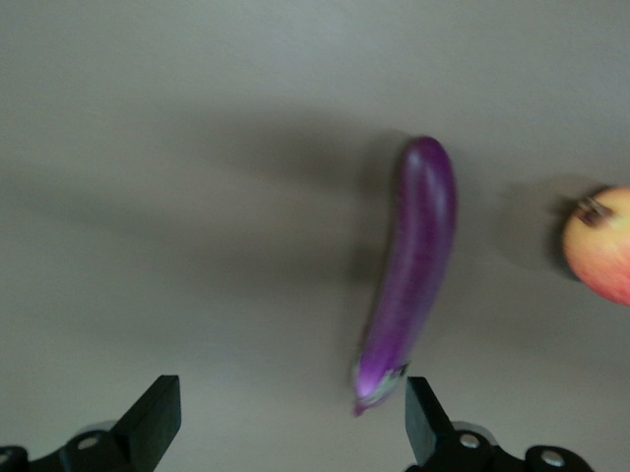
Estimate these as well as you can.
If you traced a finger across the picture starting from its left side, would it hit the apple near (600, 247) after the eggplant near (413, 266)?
Yes
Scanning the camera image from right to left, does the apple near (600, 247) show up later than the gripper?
No
